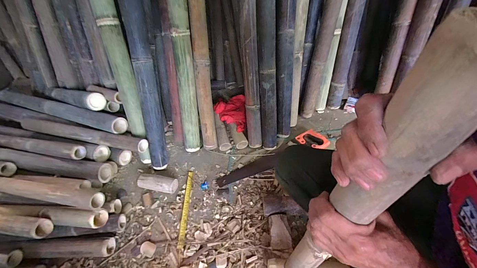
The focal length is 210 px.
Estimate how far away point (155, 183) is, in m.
0.831
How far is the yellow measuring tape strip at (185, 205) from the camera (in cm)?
81.8
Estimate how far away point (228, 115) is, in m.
1.006
